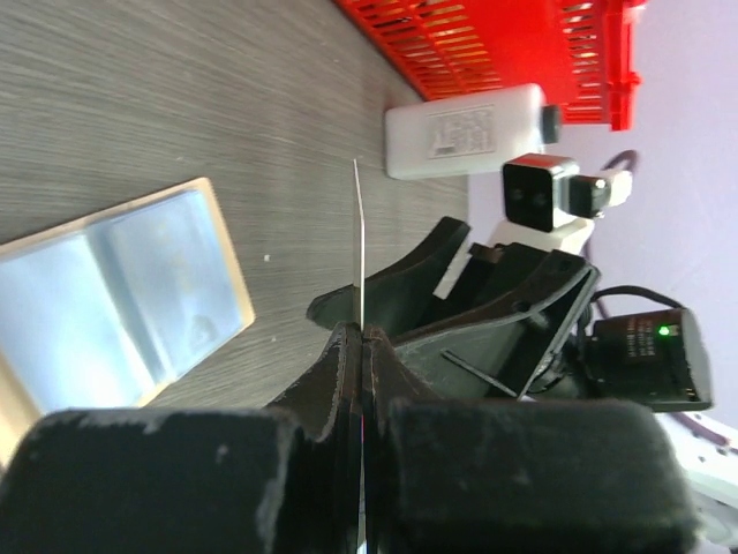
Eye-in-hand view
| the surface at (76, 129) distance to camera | 21.7 cm. |
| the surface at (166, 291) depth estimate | 25.1 cm. |
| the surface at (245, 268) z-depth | 31.8 cm. |
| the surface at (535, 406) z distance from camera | 3.4 cm. |
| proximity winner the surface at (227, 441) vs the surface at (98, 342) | The surface at (227, 441). |
